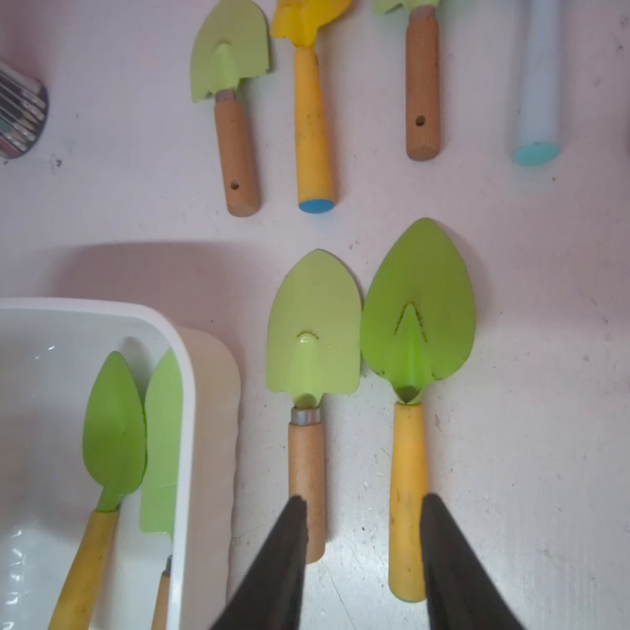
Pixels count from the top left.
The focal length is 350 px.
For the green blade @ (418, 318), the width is 3.1 in.
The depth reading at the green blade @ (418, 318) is 8.2 in.
